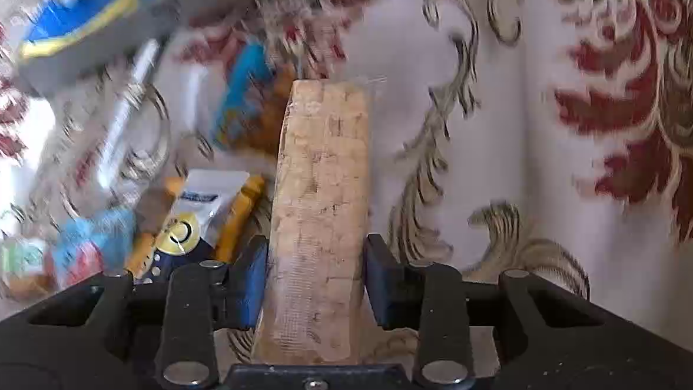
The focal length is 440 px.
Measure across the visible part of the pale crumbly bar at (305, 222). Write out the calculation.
Actual size ≈ 2.9 cm
Endpoints: (271, 220), (365, 226)
Size in the image = √((365 − 271)² + (226 − 220)²) = 94 px
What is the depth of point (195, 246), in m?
0.183
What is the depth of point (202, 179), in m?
0.218
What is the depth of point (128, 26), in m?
0.306
